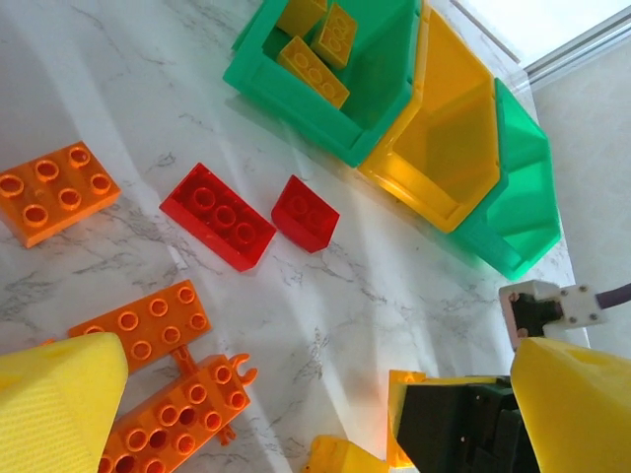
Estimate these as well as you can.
Question: How far does the yellow-orange bin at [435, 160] sit from the gripper fingertips, in meters? Round it.
Answer: About 0.36 m.

Question: how far to strafe and how far to raise or lower to aim at the orange brick at [49, 192]
Measure in meters. Round it.
Answer: 0.13 m to the left, 0.00 m up.

Question: What distance lies between the yellow lego at [297, 58] and the tips of the gripper, in meters? Round it.
Answer: About 0.27 m.

Question: How far is the orange brick at [49, 192] beyond where the jaws currently end, along the gripper axis, in meters? Round it.
Answer: About 0.09 m.

